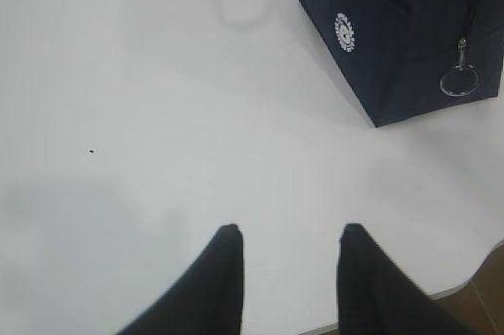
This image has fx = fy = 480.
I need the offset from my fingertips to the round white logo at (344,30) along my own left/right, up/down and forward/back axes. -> It needs 2.1 inches to the right, 0.1 inches up and 13.1 inches forward.
